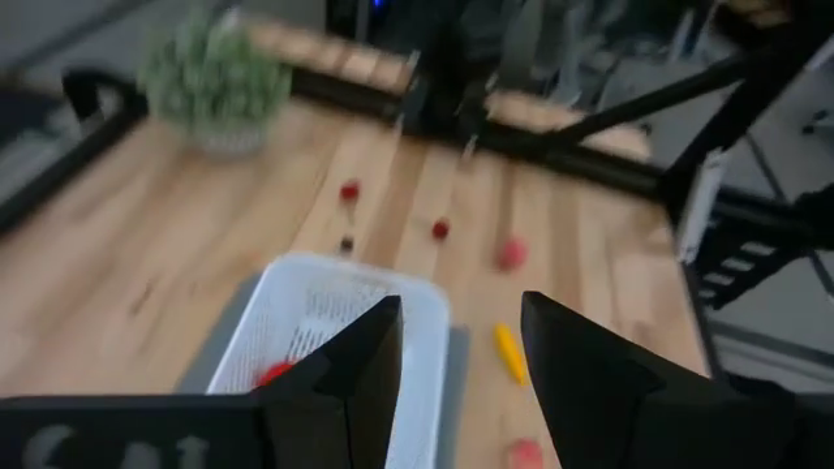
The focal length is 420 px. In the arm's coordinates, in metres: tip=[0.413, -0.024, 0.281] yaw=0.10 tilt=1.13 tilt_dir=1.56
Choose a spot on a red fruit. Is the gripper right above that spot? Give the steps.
Red fruit: at (441, 226)
Going straight down, the gripper lands: below the picture
Offset right in the picture ≈ 0.066 m
Offset up in the picture ≈ 0.291 m
Picture right, in the arm's axes = (cos(yaw), sin(yaw)) = (cos(0.10), sin(0.10)) = (0.995, 0.100)
Picture up, in the arm's axes = (-sin(yaw), cos(yaw)) = (-0.100, 0.995)
Move = offset right × picture right + offset up × picture up = 0.066 × (0.995, 0.100) + 0.291 × (-0.100, 0.995) = (0.037, 0.296) m
Target = tip + move = (0.413, -0.024) + (0.037, 0.296) = (0.450, 0.272) m
Length of the move = √(0.037² + 0.296²) = 0.298 m
Lined up (within 0.02 m)? 0.298 ≥ 0.02, so no
